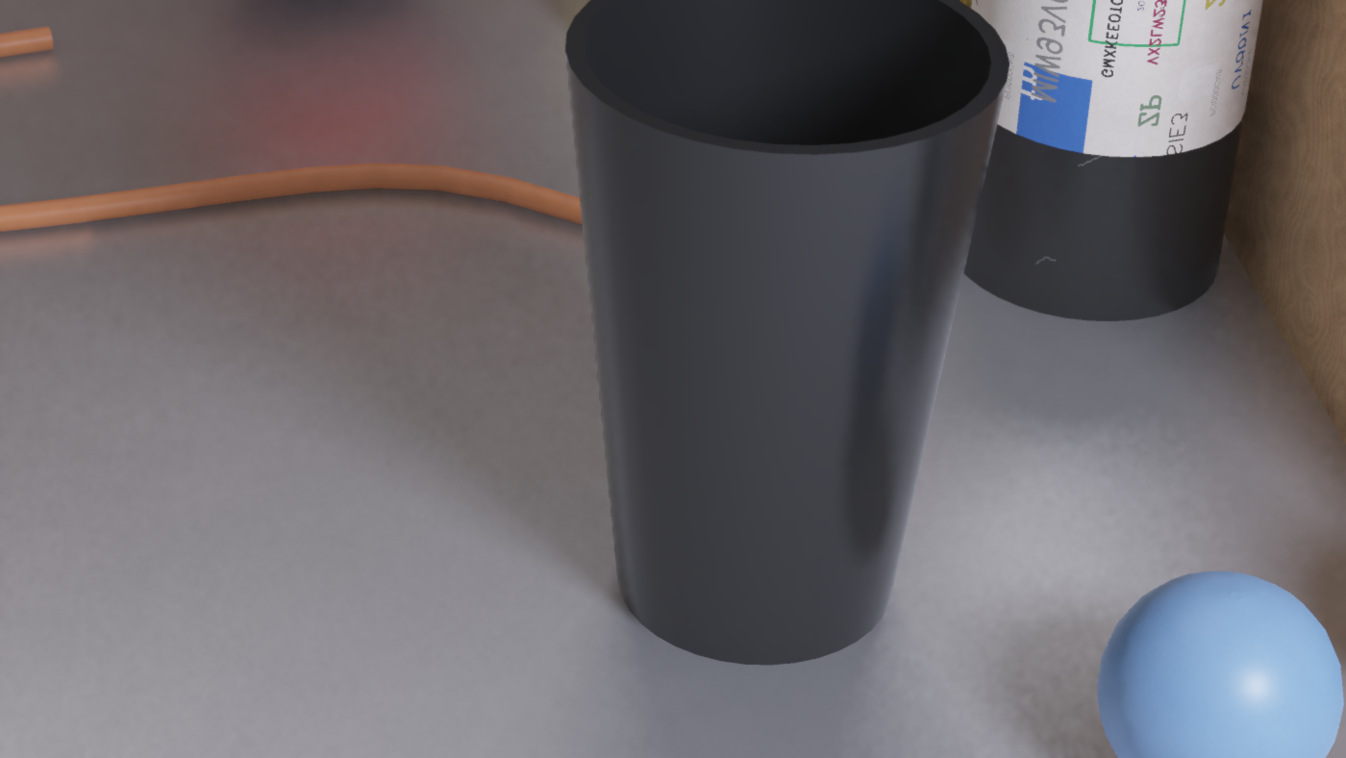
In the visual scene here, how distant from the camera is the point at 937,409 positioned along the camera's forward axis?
0.556 m

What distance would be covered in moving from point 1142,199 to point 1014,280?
0.112 ft

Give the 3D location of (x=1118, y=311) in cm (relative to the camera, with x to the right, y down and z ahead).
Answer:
(9.5, -1.4, 58.6)

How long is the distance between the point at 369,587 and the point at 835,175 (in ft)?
0.436

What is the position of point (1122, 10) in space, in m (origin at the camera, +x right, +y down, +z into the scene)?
(0.090, -0.074, 0.547)

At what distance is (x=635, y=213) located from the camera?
1.430 ft

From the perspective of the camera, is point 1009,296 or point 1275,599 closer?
point 1275,599

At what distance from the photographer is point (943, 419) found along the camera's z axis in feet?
1.814

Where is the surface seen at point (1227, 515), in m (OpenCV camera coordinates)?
(0.107, 0.026, 0.528)

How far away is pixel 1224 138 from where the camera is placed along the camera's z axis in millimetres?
575

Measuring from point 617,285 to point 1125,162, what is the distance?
0.157 metres

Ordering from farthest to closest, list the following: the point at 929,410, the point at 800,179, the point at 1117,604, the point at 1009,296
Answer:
the point at 1009,296 > the point at 1117,604 > the point at 929,410 > the point at 800,179

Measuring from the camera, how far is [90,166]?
629 mm

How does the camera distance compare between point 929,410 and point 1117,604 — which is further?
point 1117,604

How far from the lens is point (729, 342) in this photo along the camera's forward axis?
441 millimetres

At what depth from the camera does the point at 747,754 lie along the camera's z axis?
18.31 inches

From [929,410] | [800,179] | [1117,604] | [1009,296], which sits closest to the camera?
[800,179]

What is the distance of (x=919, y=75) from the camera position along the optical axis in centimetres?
47.3

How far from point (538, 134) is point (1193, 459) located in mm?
187

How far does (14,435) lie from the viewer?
1.764ft

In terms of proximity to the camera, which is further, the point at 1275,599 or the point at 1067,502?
the point at 1067,502

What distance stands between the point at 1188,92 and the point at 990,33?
0.117 metres

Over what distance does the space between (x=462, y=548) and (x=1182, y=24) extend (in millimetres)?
179
